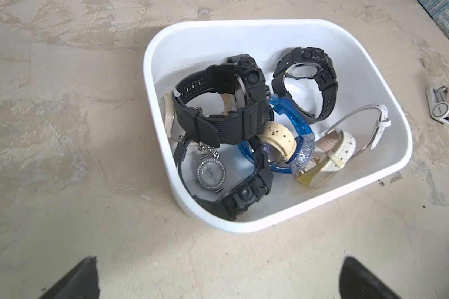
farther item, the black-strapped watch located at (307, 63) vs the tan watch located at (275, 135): black-strapped watch
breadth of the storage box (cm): 16
